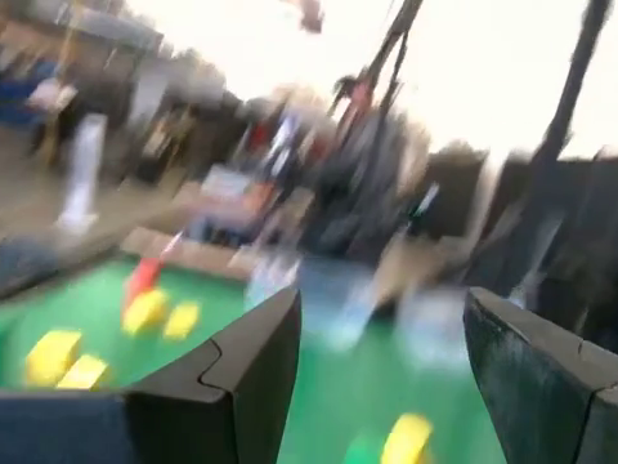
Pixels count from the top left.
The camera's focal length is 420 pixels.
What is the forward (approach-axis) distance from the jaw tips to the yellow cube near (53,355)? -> 22.7 centimeters along the approach axis.
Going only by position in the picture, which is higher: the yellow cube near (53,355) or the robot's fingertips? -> The robot's fingertips are higher in the picture.
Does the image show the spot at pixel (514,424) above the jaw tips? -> No.
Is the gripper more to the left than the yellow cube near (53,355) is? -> No.
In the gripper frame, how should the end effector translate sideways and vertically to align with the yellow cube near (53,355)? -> It's 28.8 centimeters to the left and 18.1 centimeters down.
